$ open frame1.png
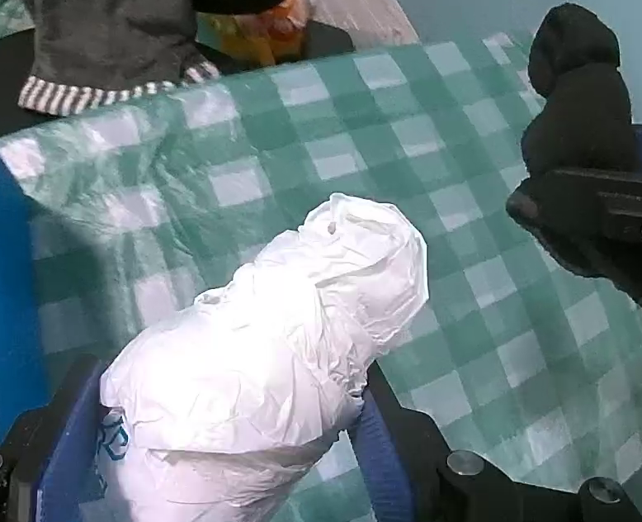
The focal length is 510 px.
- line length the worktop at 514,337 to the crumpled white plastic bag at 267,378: 28.4 cm
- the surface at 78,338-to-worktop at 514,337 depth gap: 6.6 cm
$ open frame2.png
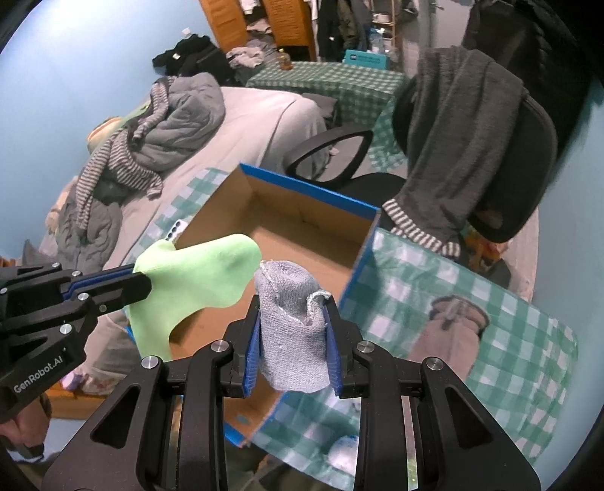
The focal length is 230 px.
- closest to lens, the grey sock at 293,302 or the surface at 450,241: The grey sock at 293,302
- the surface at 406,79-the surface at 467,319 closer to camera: The surface at 467,319
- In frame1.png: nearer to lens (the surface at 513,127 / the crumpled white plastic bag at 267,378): The crumpled white plastic bag at 267,378
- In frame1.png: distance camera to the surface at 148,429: 8.3 cm
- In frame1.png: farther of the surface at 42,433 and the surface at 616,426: The surface at 616,426
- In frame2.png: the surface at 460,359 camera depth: 18.1 cm
